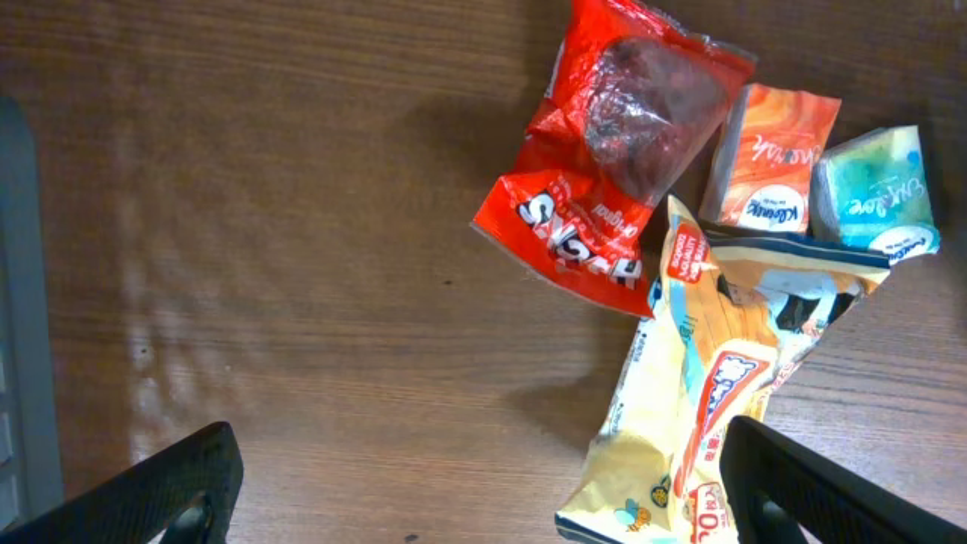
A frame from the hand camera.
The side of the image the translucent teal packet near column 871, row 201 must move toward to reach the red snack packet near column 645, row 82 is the left.
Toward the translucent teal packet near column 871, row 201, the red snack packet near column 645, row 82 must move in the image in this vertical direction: down.
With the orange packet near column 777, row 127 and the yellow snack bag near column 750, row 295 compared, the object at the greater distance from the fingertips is the orange packet.
